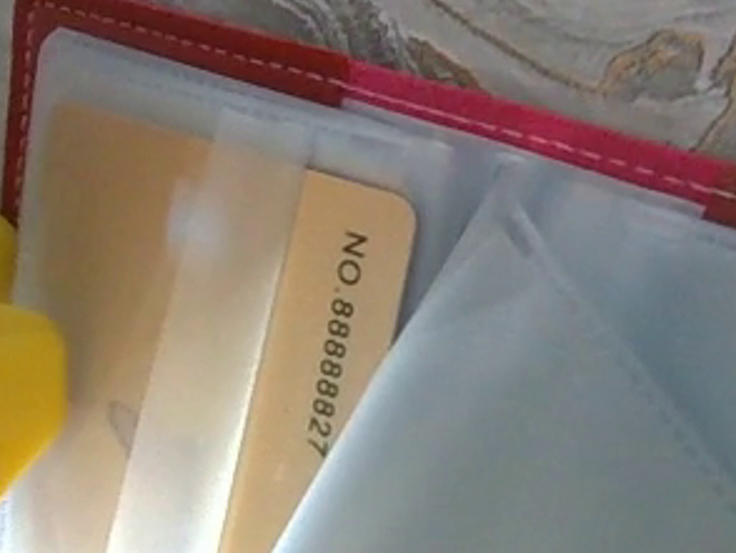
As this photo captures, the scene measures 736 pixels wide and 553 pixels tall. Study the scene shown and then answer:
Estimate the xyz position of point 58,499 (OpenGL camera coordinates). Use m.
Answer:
(-0.047, -0.034, -0.147)

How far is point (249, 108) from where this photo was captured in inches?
4.78

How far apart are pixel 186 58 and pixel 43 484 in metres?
0.07

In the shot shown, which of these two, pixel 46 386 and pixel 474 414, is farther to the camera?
pixel 46 386

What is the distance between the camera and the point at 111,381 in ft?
0.45

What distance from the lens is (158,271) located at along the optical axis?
131 millimetres

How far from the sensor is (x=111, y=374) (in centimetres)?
13.7

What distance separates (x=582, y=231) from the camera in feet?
0.32

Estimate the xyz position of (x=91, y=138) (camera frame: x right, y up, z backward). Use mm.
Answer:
(-38, 19, -138)

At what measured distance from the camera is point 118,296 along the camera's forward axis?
0.14 metres

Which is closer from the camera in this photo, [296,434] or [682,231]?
[682,231]

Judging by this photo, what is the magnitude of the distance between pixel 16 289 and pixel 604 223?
0.09 meters

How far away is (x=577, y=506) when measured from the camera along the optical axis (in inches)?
3.75

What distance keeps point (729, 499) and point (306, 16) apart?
0.07m

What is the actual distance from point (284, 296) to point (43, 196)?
1.91 inches

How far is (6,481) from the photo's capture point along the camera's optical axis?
0.385ft

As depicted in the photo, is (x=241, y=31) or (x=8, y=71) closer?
(x=241, y=31)
